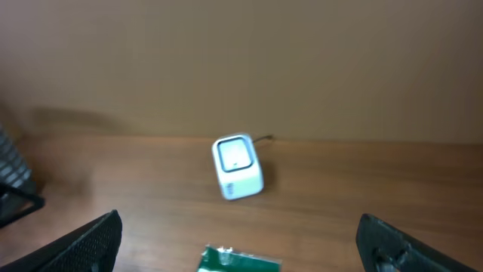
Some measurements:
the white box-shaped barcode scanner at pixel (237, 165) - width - 91 mm
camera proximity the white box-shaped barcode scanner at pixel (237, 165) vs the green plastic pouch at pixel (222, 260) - The green plastic pouch
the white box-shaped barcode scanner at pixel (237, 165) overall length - 143 mm
